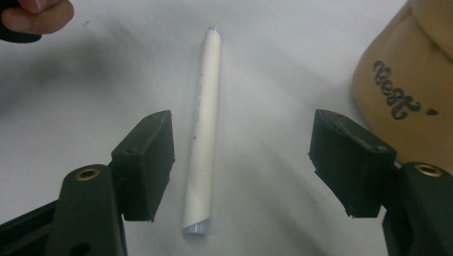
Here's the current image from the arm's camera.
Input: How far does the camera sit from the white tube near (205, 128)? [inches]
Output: 5.1in.
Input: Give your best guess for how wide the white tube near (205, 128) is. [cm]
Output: 1.2cm.
